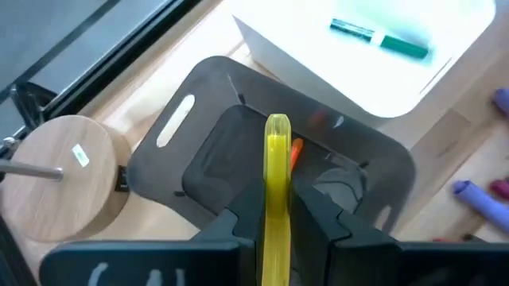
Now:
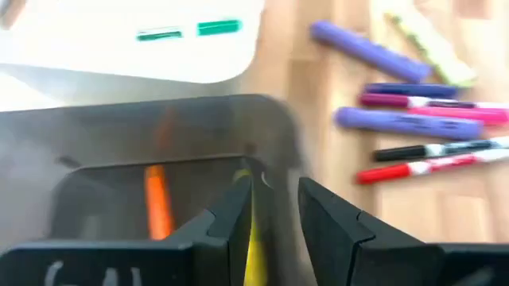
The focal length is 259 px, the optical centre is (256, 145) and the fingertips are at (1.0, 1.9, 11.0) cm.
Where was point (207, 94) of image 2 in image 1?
[359, 118]
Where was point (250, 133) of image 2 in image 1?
[371, 157]
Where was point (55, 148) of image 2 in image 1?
[239, 87]
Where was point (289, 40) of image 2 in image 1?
[465, 90]
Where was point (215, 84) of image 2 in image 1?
[372, 115]
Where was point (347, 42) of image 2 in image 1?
out of view
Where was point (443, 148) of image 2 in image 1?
out of view
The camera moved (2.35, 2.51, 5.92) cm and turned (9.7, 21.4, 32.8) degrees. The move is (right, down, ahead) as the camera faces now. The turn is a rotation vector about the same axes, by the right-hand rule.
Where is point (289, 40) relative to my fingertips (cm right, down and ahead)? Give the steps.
Same point in image 1: (465, 90)
Lens distortion: small
Corrected for the turn = (465, 90) rotated by (-9.7, -21.4, -32.8) degrees = (300, 79)
Disparity in y = 79 − 40 = 39 px
Pixels from centre = 79 − 145 = -66 px
Depth = (focal length × move down − pixels from centre × move ahead) ÷ disparity = (259 × 2.51 − (-66) × 5.92) ÷ 39 = (650.09 − (-390.72)) ÷ 39 = 1040.81 ÷ 39 = 26.7 cm
Right of the camera = (x − centre x) × depth ÷ focal length = (289 − 256) × 26.7 ÷ 259 = 3.4 cm
Down from the camera = (y − centre y) × depth ÷ focal length = (40 − 145) × 26.7 ÷ 259 = -10.8 cm
From the fingertips = (right, down, depth) − fingertips = (3.4, -10.8, 26.7) − (1.0, 1.9, 11.0) = (2.4, -12.7, 15.7) cm
Between the fingers? no
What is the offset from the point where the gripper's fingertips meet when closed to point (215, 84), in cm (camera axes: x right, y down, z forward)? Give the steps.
Same point in image 1: (372, 115)
Lens distortion: small
Corrected for the turn = (372, 115) rotated by (-9.7, -21.4, -32.8) degrees = (253, 131)
Disparity in y = 131 − 84 = 47 px
Pixels from centre = 131 − 145 = -14 px
Depth = (focal length × move down − pixels from centre × move ahead) ÷ disparity = (259 × 2.51 − (-14) × 5.92) ÷ 47 = (650.09 − (-82.88)) ÷ 47 = 732.97 ÷ 47 = 15.6 cm
Right of the camera = (x − centre x) × depth ÷ focal length = (215 − 256) × 15.6 ÷ 259 = -2.5 cm
Down from the camera = (y − centre y) × depth ÷ focal length = (84 − 145) × 15.6 ÷ 259 = -3.7 cm
From the fingertips = (right, down, depth) − fingertips = (-2.5, -3.7, 15.6) − (1.0, 1.9, 11.0) = (-3.5, -5.6, 4.6) cm
Between the fingers? no
